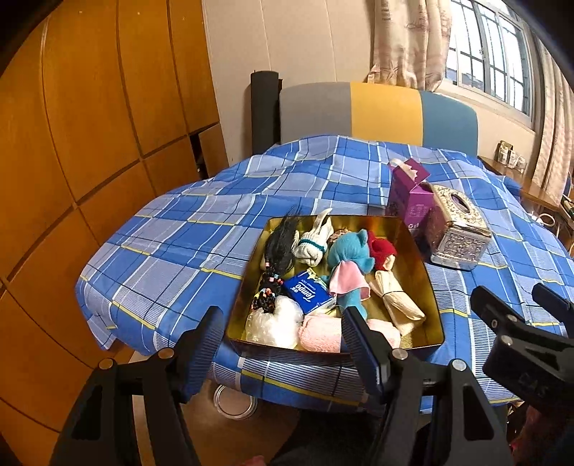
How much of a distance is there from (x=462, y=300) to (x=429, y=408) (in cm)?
19.6

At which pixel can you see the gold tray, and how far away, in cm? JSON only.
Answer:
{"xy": [413, 251], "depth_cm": 33.7}

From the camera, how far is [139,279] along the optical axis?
1.415 feet

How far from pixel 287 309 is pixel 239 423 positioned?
59.1 cm

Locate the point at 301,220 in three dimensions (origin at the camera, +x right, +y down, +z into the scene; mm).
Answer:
(40, -62, 452)

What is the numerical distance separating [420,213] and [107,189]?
100.4 centimetres

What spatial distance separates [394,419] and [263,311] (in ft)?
0.850

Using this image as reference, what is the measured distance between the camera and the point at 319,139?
85.8cm

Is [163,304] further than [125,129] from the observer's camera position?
No

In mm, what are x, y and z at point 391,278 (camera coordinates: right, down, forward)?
(173, 44, 315)

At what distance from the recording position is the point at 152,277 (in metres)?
0.431

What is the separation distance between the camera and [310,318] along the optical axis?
277 millimetres

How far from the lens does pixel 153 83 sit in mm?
700

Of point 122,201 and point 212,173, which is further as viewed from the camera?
point 212,173

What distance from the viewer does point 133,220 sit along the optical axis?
2.184 feet

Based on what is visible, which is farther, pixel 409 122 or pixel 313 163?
pixel 409 122

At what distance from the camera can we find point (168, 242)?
527 millimetres

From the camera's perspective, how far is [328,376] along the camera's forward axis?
0.249 metres
